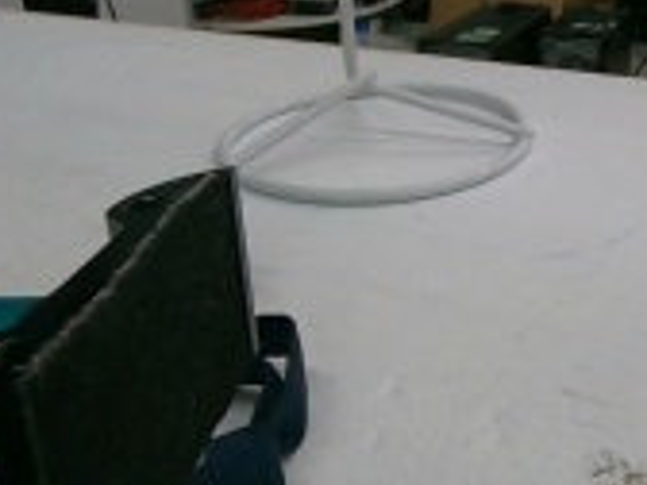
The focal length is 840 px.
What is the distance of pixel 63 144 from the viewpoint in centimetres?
40.8

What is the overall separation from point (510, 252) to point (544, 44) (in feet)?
5.227

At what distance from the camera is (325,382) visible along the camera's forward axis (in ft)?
0.736

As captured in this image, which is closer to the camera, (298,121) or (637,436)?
(637,436)

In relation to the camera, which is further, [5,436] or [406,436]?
[406,436]

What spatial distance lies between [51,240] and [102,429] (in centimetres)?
25.4

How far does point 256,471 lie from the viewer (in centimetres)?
17.6

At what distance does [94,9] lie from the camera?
150.0cm

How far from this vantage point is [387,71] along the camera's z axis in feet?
1.554

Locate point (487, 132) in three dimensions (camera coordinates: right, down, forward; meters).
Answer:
(0.074, -0.050, 0.373)

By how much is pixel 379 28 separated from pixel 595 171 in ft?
9.637

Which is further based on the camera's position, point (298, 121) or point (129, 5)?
point (129, 5)

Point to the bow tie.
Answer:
(248,440)

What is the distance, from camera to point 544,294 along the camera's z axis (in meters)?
0.247

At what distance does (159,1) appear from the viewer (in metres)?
2.720

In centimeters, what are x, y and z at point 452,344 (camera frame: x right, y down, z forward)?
(3.6, 2.8, 23.1)

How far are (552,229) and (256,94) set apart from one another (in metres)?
0.218

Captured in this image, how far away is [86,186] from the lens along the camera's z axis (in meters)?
0.361
